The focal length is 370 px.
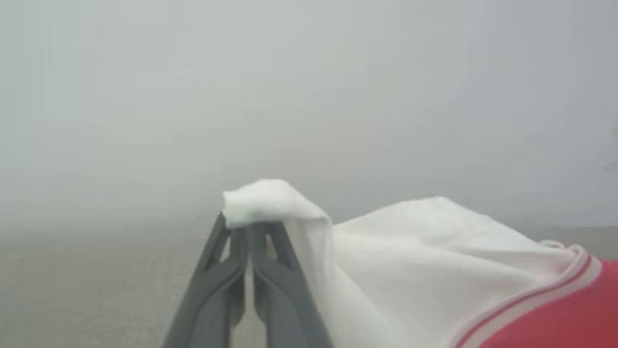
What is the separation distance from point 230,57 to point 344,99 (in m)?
0.171

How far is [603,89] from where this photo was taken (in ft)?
2.048

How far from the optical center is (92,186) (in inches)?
21.09

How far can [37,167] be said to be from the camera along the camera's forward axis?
0.505 meters

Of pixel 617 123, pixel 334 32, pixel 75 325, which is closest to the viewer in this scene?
pixel 75 325

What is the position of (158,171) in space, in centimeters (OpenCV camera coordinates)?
(-23.0, -0.4, 54.4)

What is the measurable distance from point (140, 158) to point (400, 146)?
0.399 metres

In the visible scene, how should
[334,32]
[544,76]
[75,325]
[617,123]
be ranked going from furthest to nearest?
[617,123]
[544,76]
[334,32]
[75,325]

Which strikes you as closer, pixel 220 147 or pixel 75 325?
pixel 75 325

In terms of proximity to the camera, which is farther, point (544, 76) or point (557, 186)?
point (557, 186)

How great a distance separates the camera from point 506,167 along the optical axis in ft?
2.175

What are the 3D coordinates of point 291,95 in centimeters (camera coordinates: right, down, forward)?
(-2.6, -11.1, 52.9)

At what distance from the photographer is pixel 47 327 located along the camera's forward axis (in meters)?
0.272

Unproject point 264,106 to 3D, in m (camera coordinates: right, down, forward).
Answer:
(-0.065, -0.096, 0.527)

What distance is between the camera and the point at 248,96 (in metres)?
0.516

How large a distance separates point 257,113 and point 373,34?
7.41 inches

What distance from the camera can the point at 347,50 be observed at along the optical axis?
1.690 ft

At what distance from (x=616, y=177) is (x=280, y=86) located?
64.6 centimetres

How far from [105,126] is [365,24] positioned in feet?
1.252

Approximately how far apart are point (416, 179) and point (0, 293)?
1.888 feet

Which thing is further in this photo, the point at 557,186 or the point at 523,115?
the point at 557,186

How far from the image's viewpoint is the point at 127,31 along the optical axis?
447 millimetres

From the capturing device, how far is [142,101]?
0.491 m
